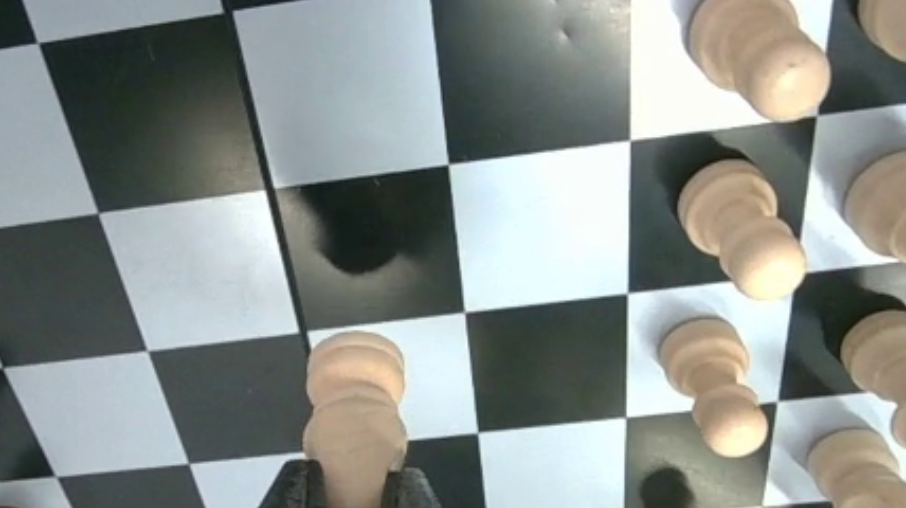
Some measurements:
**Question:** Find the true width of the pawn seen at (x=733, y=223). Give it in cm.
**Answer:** roughly 1.2 cm

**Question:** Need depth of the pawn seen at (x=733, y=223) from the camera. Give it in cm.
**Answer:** roughly 15.0 cm

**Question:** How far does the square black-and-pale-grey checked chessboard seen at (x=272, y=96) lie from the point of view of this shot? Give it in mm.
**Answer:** roughly 154 mm

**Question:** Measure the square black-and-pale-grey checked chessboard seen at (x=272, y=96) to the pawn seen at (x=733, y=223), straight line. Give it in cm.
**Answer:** roughly 8.0 cm

